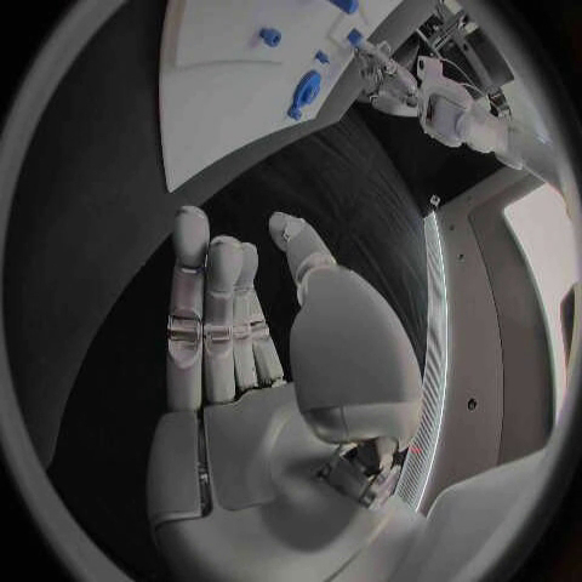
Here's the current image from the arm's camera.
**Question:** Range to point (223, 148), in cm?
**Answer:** 17.8 centimetres.

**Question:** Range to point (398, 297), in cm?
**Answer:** 115.0 centimetres.

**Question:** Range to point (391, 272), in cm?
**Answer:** 115.8 centimetres.

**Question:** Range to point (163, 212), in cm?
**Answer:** 16.7 centimetres.

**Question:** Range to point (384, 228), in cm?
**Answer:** 123.6 centimetres.

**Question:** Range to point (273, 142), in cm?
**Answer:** 30.3 centimetres.

